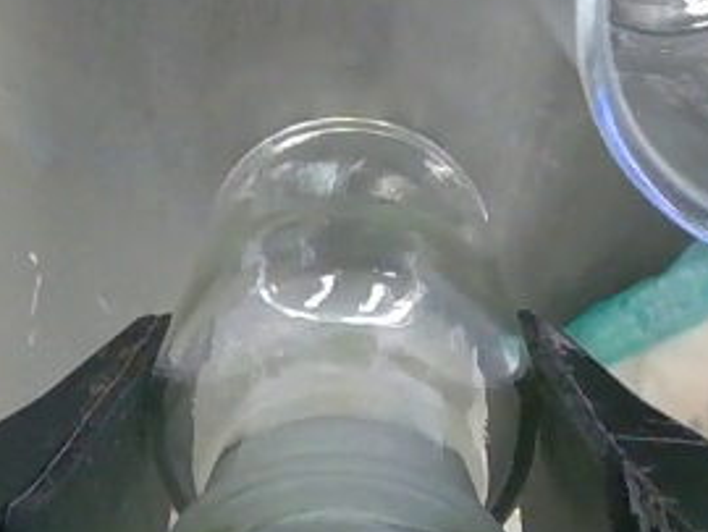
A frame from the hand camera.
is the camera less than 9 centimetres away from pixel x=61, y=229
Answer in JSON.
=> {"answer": false}
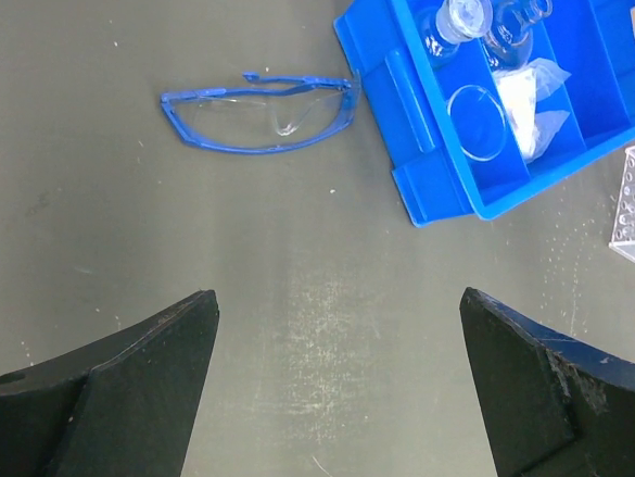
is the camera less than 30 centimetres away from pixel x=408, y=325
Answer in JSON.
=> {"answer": false}
